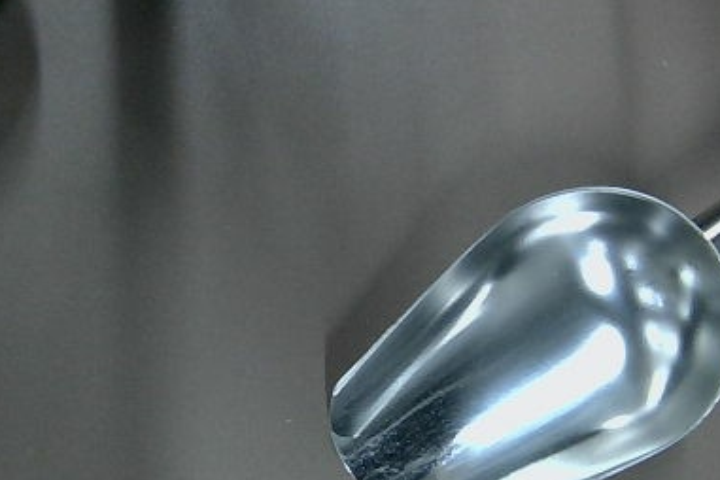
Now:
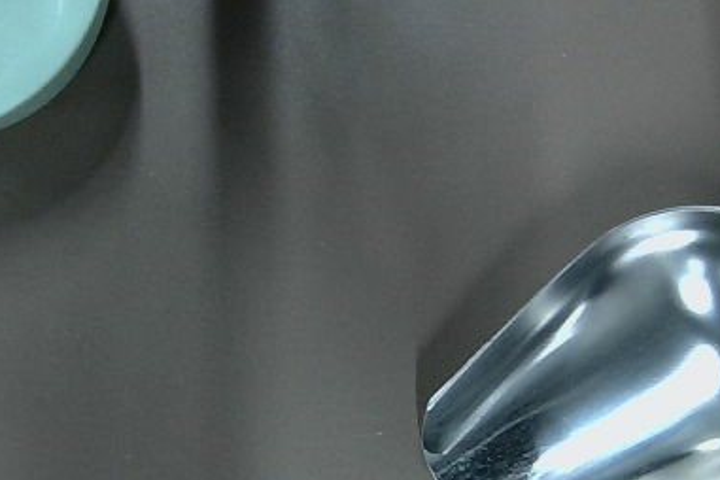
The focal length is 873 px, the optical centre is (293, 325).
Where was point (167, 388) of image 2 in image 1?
[70, 378]
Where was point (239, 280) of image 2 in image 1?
[143, 266]
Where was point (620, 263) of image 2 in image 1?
[524, 244]
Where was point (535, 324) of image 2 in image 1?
[441, 305]
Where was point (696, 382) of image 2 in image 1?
[599, 362]
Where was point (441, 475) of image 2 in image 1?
[350, 460]
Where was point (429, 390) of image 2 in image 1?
[338, 374]
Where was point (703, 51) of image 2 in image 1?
[605, 35]
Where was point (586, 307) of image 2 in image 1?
[491, 288]
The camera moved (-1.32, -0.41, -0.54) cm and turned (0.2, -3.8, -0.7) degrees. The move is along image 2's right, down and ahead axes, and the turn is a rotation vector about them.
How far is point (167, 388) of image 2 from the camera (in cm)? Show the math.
Match in image 1: (70, 378)
Lens distortion: small
Corrected for the turn = (70, 378) rotated by (-0.2, 3.8, 0.7) degrees = (130, 378)
Parallax in x = 130 - 167 = -37 px
Pixels from centre = 130 - 293 = -163 px
Depth = (focal length * move right - pixels from centre * move ahead) / parallax = (873 * (-1.32) - (-163) * (-0.54)) / (-37) = (-1152.36 - 88.02) / (-37) = -1240.38 / (-37) = 33.5 cm
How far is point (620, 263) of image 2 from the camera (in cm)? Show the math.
Match in image 1: (524, 244)
Lens distortion: small
Corrected for the turn = (524, 244) rotated by (-0.2, 3.8, 0.7) degrees = (588, 249)
Parallax in x = 588 - 620 = -32 px
Pixels from centre = 588 - 293 = 295 px
Depth = (focal length * move right - pixels from centre * move ahead) / parallax = (873 * (-1.32) - 295 * (-0.54)) / (-32) = (-1152.36 - (-159.3)) / (-32) = -993.06 / (-32) = 31.0 cm
